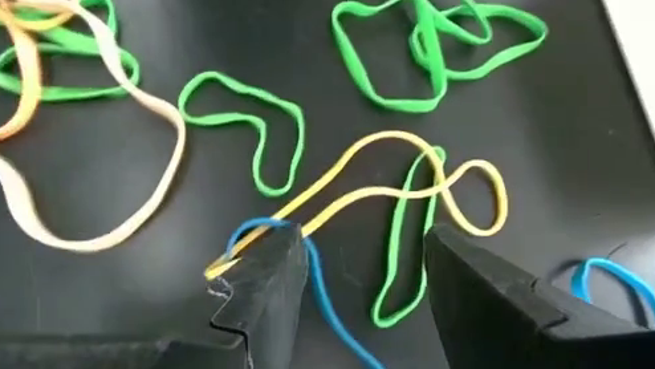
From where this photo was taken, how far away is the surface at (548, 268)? Roughly 0.200 metres.
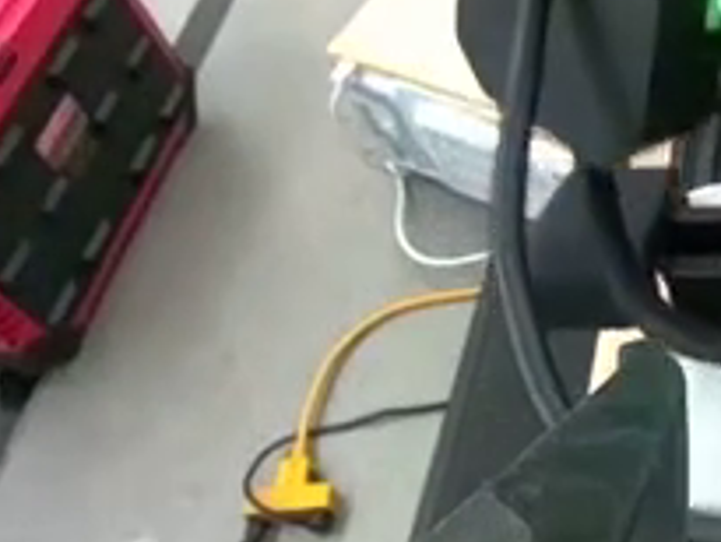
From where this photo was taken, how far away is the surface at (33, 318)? Roughly 1.670 metres.
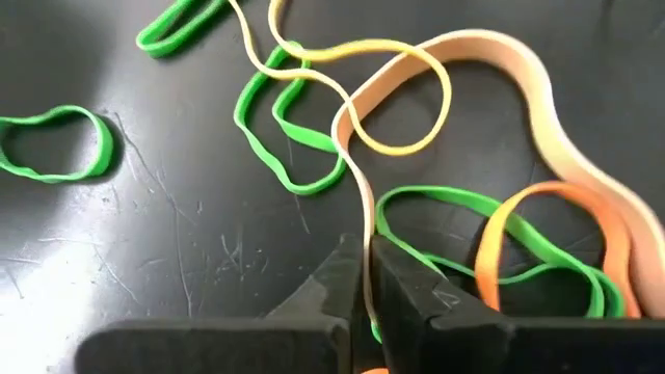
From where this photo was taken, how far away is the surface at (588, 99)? Roughly 0.117 metres.
